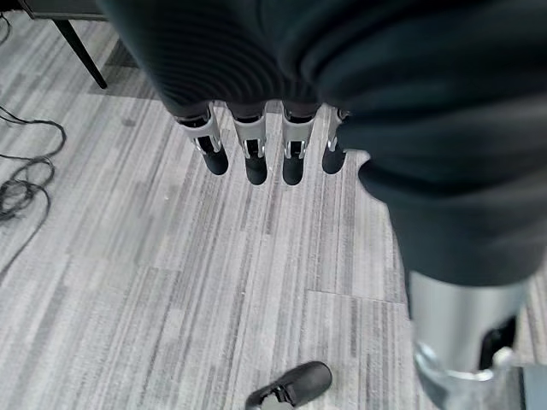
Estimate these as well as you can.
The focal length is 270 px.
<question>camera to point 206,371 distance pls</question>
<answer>approximately 57.1 cm</answer>
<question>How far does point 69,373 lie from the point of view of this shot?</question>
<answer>approximately 57.7 cm</answer>
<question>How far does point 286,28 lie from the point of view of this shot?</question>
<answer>approximately 5.3 cm</answer>
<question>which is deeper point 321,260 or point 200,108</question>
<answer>point 321,260</answer>
